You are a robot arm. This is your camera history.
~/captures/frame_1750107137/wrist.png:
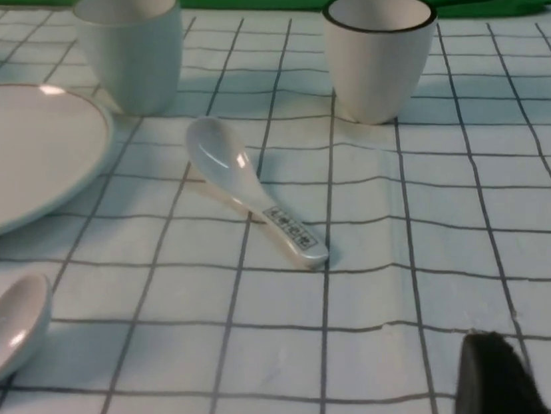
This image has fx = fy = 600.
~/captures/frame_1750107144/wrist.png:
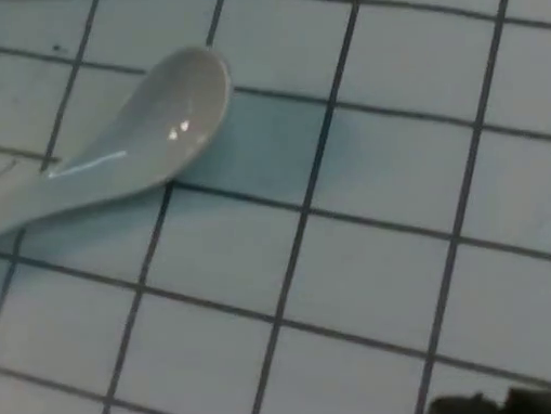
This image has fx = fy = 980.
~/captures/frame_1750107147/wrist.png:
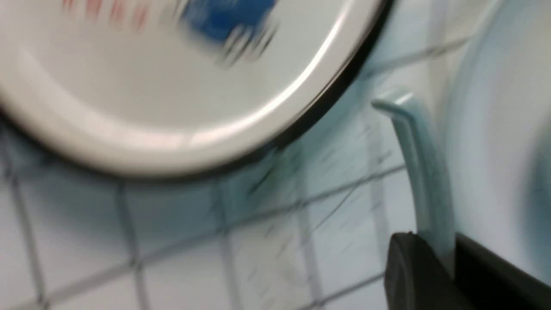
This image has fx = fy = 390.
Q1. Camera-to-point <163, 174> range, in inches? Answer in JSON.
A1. {"value_in": 6.6}

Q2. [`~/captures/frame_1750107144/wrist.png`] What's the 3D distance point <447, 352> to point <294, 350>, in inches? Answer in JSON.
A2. {"value_in": 1.9}

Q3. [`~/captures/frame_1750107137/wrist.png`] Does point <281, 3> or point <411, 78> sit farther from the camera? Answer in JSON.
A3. {"value": "point <281, 3>"}

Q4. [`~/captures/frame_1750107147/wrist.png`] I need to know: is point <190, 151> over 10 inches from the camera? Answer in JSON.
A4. {"value": false}

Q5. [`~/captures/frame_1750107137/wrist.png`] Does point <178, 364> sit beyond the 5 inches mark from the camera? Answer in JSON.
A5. {"value": true}

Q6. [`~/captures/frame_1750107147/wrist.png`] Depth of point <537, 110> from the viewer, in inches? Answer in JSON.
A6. {"value_in": 8.6}

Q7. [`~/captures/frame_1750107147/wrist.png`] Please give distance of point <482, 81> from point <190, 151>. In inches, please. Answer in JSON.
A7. {"value_in": 6.2}

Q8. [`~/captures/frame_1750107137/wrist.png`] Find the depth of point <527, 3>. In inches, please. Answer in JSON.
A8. {"value_in": 23.5}

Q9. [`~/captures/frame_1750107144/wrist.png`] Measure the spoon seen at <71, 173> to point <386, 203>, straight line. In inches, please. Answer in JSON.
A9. {"value_in": 4.3}

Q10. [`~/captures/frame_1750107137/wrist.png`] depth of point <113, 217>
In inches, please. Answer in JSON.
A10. {"value_in": 15.0}

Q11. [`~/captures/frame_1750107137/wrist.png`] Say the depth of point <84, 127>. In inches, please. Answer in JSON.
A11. {"value_in": 17.3}

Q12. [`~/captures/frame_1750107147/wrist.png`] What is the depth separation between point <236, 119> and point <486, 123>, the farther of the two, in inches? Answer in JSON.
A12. {"value_in": 1.2}

